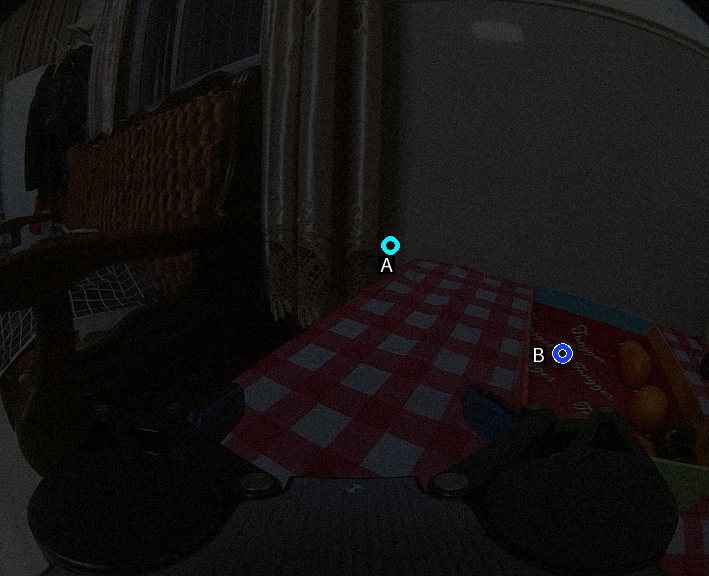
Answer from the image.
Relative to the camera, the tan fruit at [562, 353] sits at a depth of 11 inches.
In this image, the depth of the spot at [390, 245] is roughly 26 inches.
